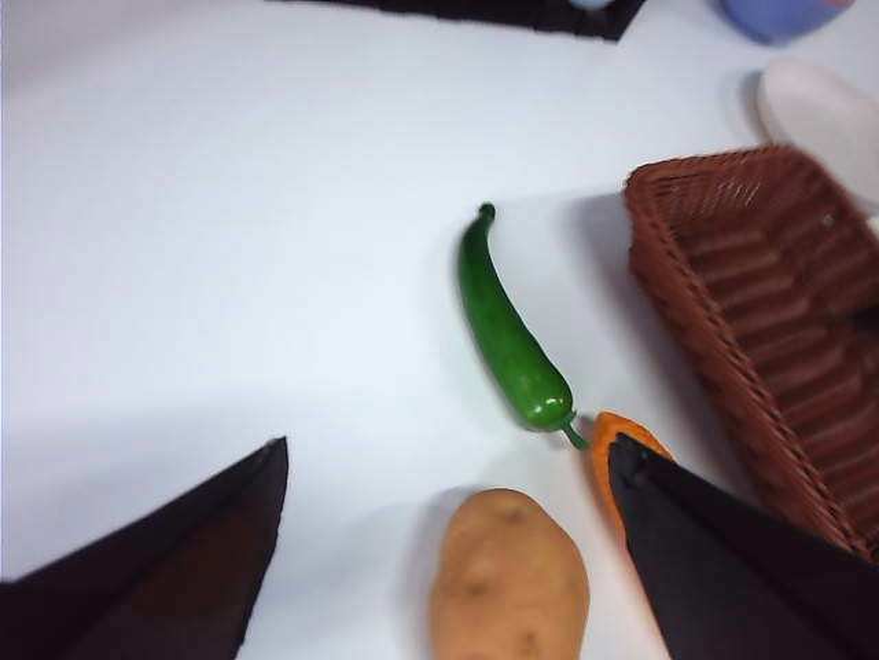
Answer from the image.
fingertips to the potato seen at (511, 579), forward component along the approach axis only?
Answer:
The gripper's remaining advance to be level with the potato seen at (511, 579) is 7.6 cm.
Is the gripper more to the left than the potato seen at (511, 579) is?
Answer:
Yes
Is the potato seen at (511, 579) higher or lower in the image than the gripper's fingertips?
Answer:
The potato seen at (511, 579) is lower in the image.
